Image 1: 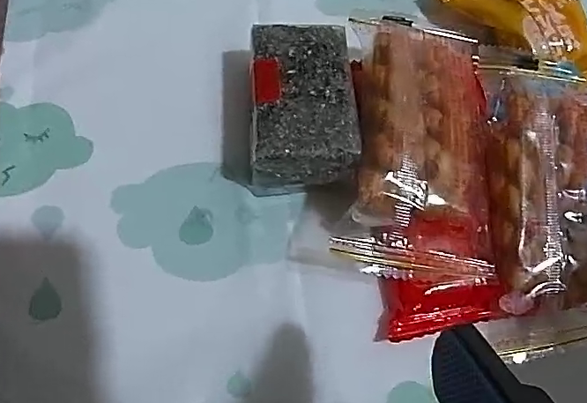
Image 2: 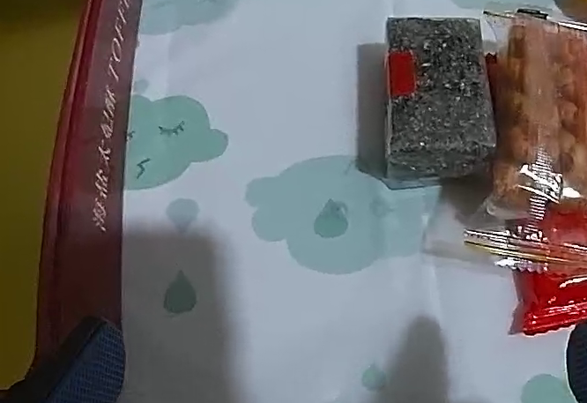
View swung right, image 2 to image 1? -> yes
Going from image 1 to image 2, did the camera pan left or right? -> left
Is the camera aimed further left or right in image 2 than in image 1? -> left
